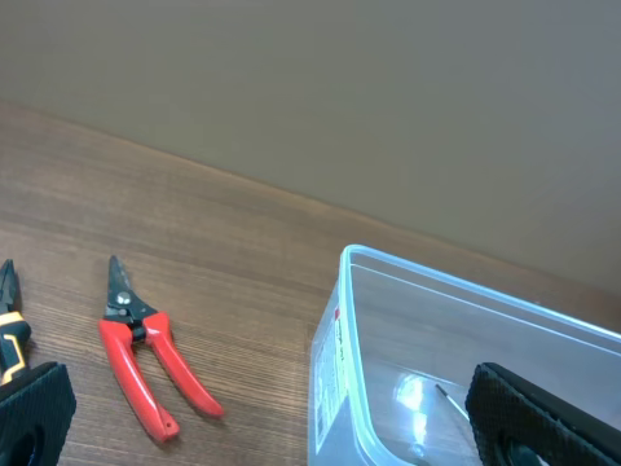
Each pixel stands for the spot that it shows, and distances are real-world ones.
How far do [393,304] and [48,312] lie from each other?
0.265 m

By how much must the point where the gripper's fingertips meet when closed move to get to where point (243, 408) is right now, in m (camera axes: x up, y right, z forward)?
(-0.088, -0.037, 0.194)

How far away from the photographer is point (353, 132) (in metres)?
0.601

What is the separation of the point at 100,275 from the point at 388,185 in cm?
43.5

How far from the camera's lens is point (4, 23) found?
50.7cm

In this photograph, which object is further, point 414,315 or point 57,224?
point 57,224

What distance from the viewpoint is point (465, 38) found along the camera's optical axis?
0.544m

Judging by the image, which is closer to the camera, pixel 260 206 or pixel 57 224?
pixel 57 224

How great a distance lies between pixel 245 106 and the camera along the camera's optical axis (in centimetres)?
57.5

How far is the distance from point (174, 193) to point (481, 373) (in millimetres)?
469

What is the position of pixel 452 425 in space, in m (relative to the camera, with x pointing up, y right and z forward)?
(-0.157, 0.115, 0.351)

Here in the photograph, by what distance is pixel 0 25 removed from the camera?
0.507 meters

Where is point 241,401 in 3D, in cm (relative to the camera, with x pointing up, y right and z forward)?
(-11.9, -4.9, 29.2)

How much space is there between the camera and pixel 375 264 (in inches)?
13.01

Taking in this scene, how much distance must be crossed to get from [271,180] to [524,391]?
1.876 feet

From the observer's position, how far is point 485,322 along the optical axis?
35.7 cm

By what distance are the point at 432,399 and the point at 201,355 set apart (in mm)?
202

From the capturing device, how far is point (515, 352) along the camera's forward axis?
371 millimetres

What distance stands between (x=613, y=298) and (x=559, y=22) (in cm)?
47.3

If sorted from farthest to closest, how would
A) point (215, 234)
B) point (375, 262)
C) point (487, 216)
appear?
1. point (487, 216)
2. point (215, 234)
3. point (375, 262)

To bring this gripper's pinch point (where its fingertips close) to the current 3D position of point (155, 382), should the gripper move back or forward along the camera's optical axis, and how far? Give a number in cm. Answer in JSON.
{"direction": "forward", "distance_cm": 18.4}

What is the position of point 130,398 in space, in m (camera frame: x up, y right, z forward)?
(-0.102, -0.112, 0.250)

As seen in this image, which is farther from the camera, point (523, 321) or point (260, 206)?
point (260, 206)

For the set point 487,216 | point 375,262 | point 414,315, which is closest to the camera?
point 375,262

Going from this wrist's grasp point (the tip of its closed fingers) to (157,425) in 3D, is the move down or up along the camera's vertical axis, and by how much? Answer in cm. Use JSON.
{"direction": "down", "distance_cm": 7.9}

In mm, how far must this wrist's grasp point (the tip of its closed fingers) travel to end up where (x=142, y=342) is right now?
240

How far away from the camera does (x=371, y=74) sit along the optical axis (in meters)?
0.561
